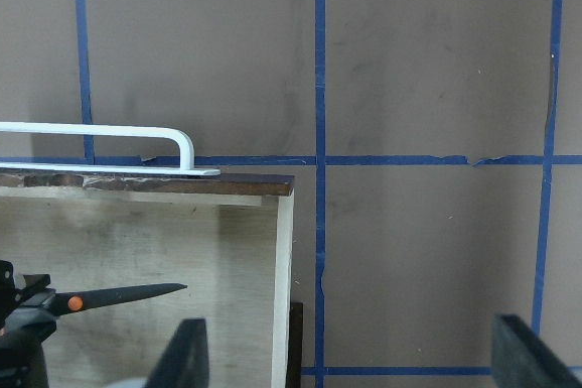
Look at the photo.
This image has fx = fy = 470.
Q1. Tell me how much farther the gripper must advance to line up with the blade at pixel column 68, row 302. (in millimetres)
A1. 184 mm

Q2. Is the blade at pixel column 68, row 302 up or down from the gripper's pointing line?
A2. down

